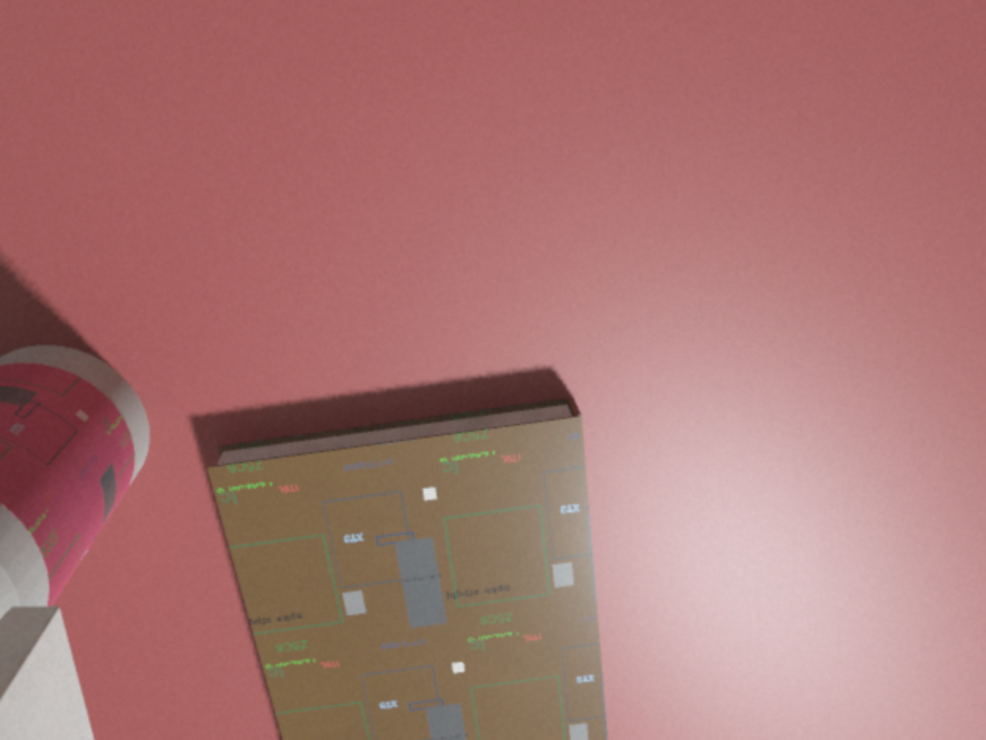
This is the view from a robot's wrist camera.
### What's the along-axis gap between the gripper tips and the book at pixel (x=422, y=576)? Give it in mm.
155 mm

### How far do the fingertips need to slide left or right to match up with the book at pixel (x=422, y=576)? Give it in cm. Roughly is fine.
2 cm to the left

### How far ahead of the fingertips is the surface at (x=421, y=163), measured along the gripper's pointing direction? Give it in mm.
175 mm

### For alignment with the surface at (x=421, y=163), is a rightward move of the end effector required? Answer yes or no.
no

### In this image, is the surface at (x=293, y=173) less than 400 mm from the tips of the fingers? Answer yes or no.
yes

